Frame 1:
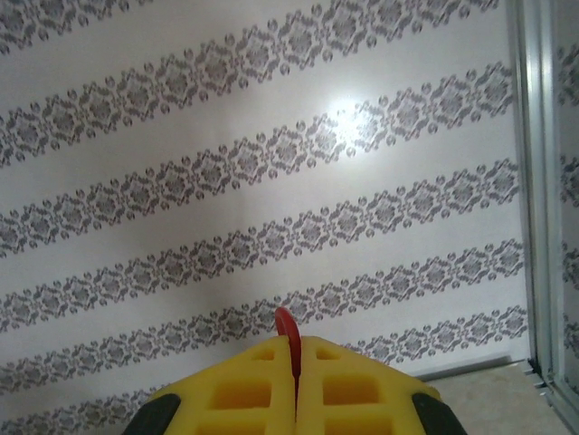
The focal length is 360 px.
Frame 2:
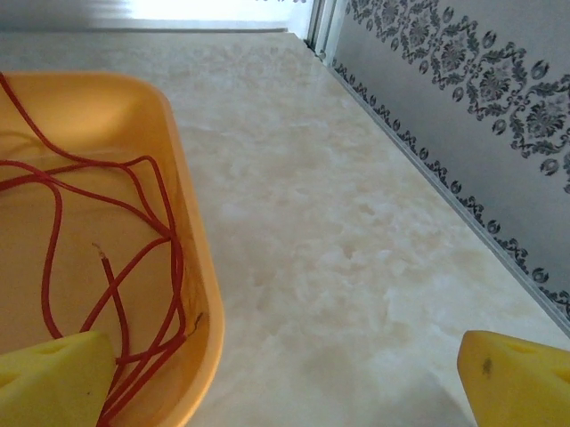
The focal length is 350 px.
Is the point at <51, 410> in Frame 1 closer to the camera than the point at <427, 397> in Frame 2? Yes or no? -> no
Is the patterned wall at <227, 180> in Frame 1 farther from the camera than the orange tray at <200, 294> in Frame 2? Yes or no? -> yes
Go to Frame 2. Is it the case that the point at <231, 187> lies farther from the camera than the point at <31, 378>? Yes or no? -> yes
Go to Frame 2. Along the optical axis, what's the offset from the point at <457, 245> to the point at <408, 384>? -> -79 mm
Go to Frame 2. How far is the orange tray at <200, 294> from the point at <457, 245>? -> 210 mm
